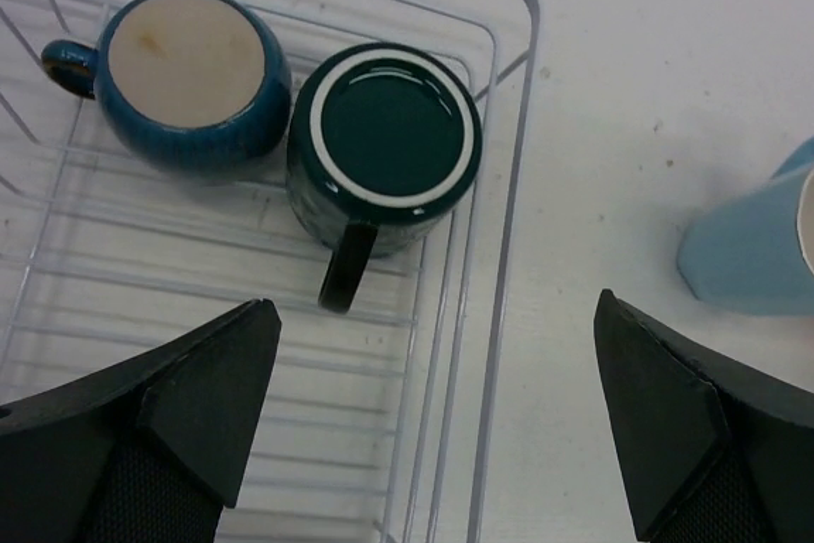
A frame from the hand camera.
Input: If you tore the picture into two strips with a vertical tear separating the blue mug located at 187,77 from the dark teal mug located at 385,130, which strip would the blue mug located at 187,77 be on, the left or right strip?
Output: left
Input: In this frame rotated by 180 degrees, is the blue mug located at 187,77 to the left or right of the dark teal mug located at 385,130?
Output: right
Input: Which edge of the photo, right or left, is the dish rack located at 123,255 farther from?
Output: right
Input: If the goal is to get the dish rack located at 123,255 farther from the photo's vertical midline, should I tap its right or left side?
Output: right
